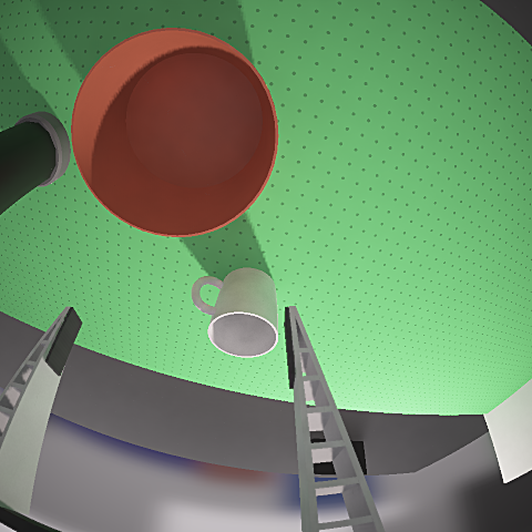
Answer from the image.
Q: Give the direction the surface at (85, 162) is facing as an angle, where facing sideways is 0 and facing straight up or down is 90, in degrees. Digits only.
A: 2
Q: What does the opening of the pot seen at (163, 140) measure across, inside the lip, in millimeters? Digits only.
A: 159
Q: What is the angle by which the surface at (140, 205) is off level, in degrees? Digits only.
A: 83
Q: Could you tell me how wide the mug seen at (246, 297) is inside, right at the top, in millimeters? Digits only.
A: 72
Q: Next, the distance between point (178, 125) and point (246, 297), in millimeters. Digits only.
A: 185
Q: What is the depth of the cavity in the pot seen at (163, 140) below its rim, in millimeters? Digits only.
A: 73
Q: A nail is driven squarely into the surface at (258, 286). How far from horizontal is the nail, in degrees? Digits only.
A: 4
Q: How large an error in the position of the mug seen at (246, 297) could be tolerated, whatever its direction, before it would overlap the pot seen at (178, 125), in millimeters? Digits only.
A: 85
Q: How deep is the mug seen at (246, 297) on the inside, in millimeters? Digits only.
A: 77
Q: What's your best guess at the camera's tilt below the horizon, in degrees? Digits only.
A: 53
